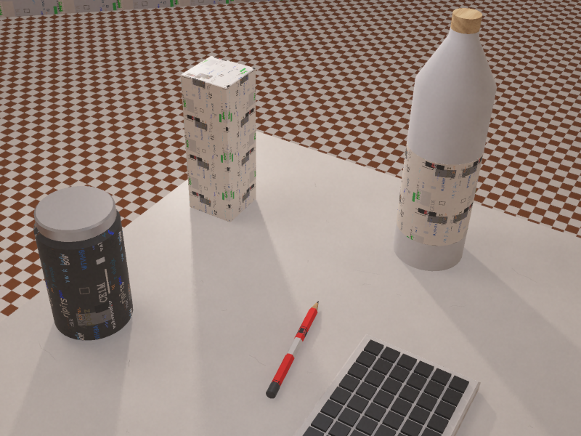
The camera's distance to the surface at (x=393, y=405) comes out to 733 mm.
Seen from the camera, of the box near (x=220, y=136) and the pencil near (x=292, y=352) the further one is the box.
The distance from the box near (x=220, y=136) to the jar near (x=83, y=261) is 256 mm.
